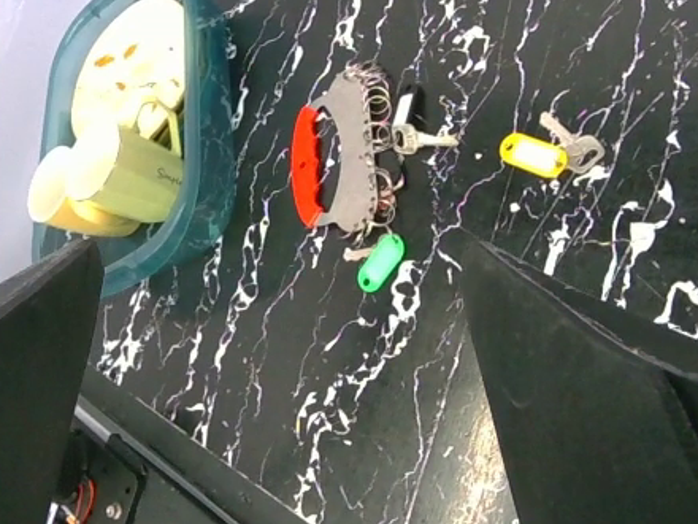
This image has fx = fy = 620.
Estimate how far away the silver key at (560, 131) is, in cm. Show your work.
Physical size ≈ 5.1 cm
Opposite edges: (542, 113), (594, 165)
Size in the image = √((594 − 542)² + (165 − 113)²) = 74 px
Depth = focal length × physical size ÷ size in the image = 620 × 5.1 ÷ 74 = 42.7 cm
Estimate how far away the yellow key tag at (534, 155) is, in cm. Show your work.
Physical size ≈ 4.7 cm
Opposite edges: (501, 144), (565, 167)
Size in the image = √((565 − 501)² + (167 − 144)²) = 68 px
Depth = focal length × physical size ÷ size in the image = 620 × 4.7 ÷ 68 = 42.9 cm
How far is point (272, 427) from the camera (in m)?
0.492
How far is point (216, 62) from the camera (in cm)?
63.6
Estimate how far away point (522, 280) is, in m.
0.112
